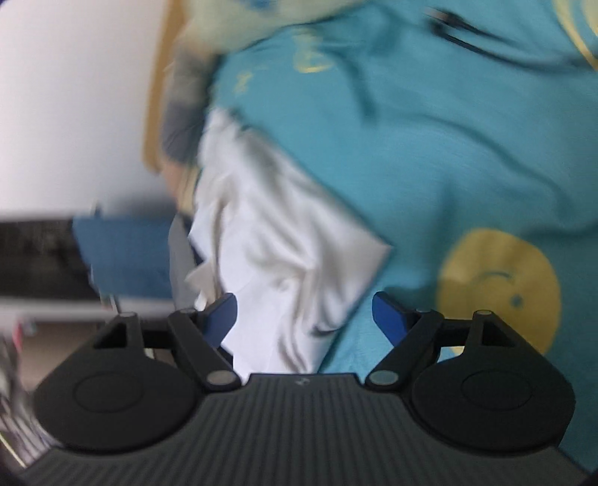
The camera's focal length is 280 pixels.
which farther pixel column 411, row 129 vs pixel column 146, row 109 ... pixel column 146, row 109
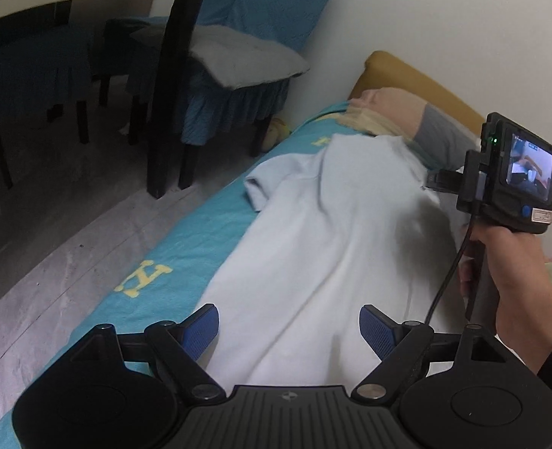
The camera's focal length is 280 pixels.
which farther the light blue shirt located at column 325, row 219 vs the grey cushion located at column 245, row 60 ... grey cushion
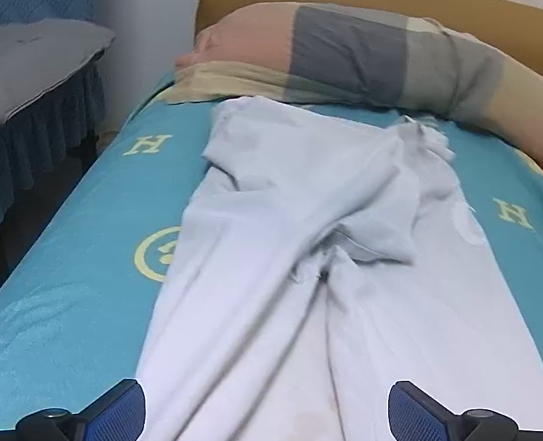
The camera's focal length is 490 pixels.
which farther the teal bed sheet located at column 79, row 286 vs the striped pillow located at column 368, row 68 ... striped pillow
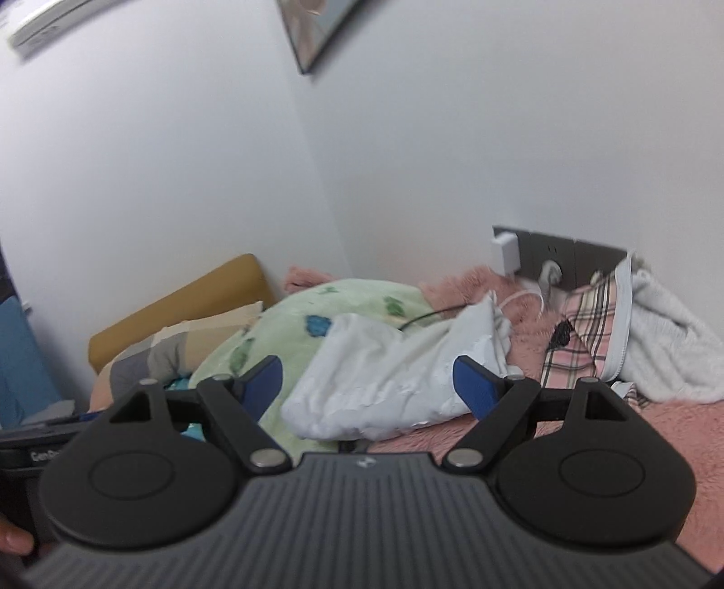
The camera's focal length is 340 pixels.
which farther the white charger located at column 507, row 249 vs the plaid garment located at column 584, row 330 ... white charger
